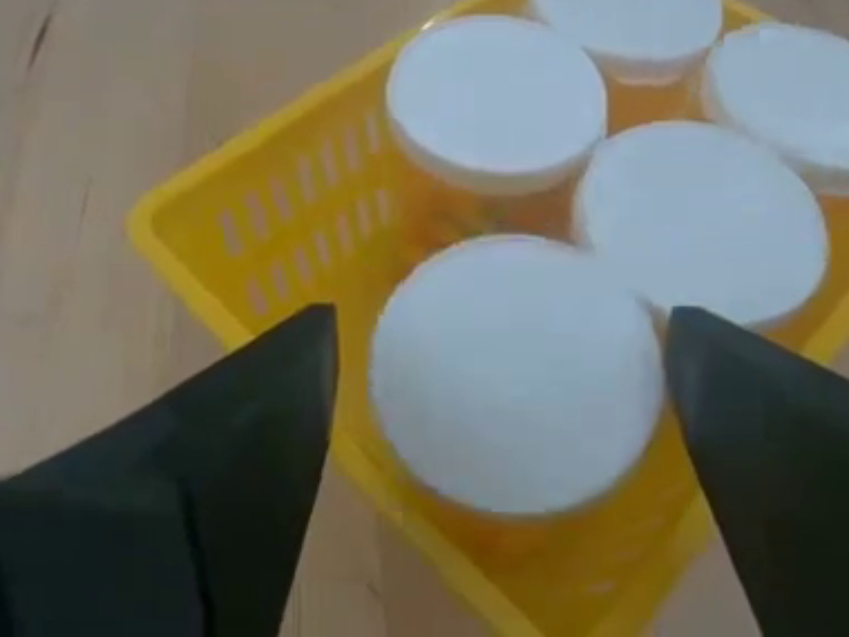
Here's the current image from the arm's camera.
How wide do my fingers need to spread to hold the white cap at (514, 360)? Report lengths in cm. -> roughly 4.5 centimeters
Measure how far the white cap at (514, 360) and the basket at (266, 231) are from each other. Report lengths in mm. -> 74 millimeters
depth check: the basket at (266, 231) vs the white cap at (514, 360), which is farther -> the basket
